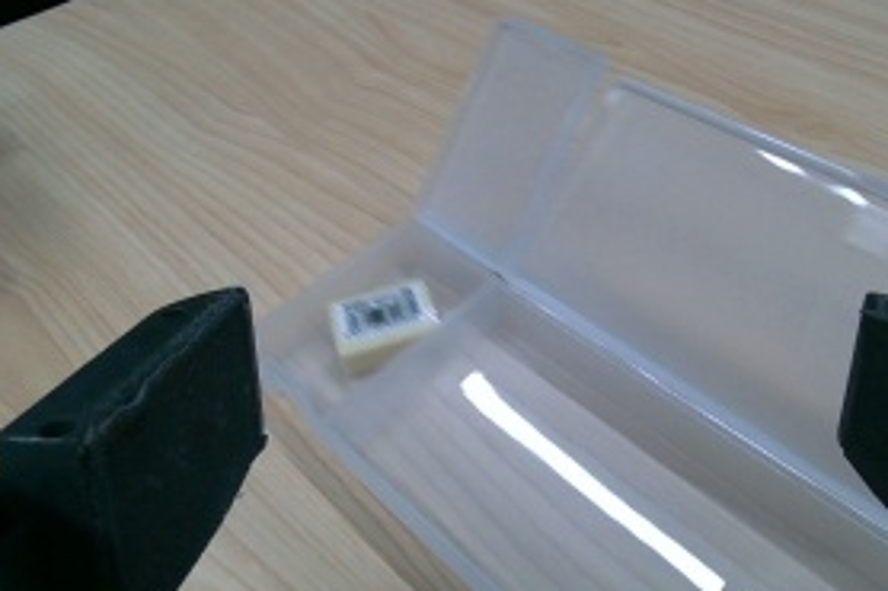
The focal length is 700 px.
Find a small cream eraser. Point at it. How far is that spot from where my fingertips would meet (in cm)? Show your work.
Where the fingertips would meet: pixel (548, 340), depth ≈ 11.2 cm
Small cream eraser: pixel (384, 317), depth ≈ 21.8 cm
Forward = object depth − fingertip depth = 21.8 − 11.2 = 10.6 cm
Right of the fingertips ≈ -4.3 cm
Down from the fingertips ≈ -0.1 cm
Distance = √(forward² + right² + down²) = √(10.6² + (-4.3)² + (-0.1)²) = 11.4 cm
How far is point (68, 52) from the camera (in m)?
0.368
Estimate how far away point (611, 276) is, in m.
0.207
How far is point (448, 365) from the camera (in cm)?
22.1
